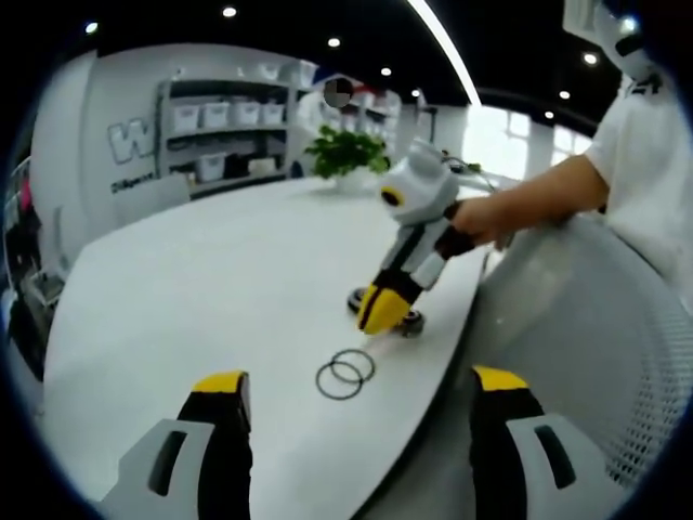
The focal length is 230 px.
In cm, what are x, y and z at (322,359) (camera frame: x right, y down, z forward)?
(-3.3, 9.6, 22.4)

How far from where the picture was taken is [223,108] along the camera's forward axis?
1.490 m

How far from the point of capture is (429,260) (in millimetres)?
196

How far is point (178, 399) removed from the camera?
5.89 inches

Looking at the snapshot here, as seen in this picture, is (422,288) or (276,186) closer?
(422,288)

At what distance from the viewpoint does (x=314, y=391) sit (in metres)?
0.189

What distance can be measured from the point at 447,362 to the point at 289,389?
0.167m

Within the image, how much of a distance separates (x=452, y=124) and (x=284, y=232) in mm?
4990

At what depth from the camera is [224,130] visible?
1.589 metres

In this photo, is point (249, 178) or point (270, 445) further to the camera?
point (249, 178)

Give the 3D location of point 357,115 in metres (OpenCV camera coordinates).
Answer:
(0.058, -2.315, 2.978)

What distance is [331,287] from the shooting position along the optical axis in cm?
34.0

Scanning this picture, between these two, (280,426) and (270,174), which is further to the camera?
(270,174)

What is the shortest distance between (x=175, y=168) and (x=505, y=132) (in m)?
5.425

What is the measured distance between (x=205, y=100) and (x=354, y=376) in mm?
2820

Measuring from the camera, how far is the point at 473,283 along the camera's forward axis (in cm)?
36.7

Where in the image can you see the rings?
(344,375)

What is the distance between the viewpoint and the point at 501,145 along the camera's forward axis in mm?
3448
